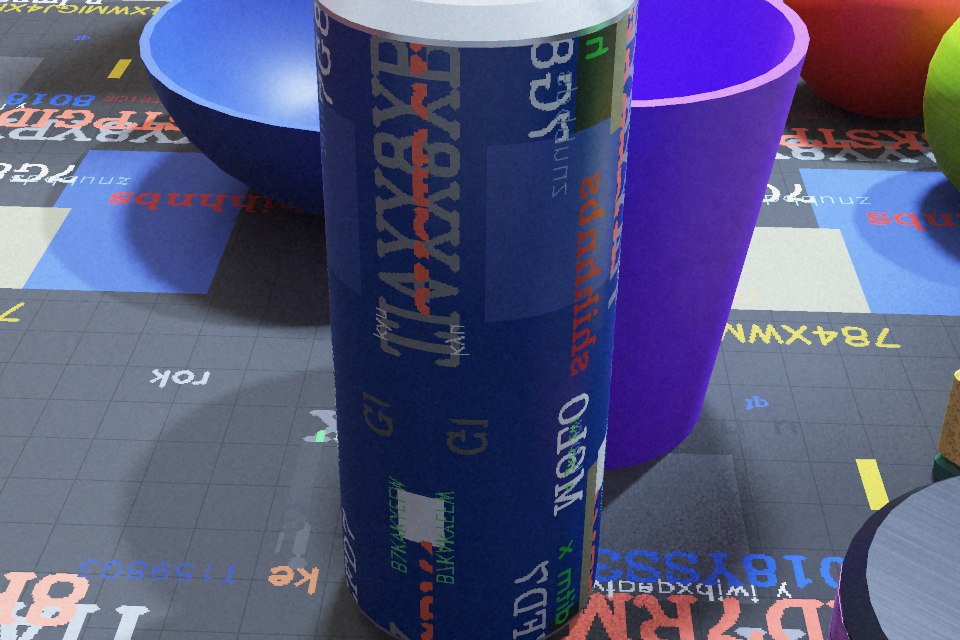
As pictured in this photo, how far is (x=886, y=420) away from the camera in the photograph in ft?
1.133

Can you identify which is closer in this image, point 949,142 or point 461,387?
point 461,387

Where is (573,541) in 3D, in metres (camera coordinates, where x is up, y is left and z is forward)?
(-0.043, -0.018, 0.267)

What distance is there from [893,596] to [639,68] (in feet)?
0.507

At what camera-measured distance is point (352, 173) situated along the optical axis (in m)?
0.226

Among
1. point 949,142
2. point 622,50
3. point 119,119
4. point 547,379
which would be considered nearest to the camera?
point 622,50

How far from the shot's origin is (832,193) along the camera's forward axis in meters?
0.450

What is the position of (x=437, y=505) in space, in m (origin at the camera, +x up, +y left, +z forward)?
(-0.034, 0.008, 0.252)

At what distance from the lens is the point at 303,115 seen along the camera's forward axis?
480 millimetres

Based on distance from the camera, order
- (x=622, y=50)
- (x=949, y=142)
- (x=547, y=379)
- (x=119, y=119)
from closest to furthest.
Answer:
(x=622, y=50), (x=547, y=379), (x=949, y=142), (x=119, y=119)

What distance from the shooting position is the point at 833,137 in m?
0.486

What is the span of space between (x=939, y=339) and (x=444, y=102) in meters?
0.215

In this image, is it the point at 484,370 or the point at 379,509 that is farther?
the point at 379,509

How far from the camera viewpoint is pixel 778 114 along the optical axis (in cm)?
28.6

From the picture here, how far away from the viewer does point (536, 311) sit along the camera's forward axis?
23.2 cm

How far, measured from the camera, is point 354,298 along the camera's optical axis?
0.239m

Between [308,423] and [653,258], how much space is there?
102 millimetres

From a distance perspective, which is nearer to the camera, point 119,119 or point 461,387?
point 461,387

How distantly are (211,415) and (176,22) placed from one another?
16.2cm

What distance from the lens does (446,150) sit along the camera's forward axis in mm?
214

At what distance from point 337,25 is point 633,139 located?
0.247ft

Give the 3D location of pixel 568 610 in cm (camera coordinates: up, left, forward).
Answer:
(-5.8, -1.8, 27.7)

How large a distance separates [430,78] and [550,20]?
2.0cm
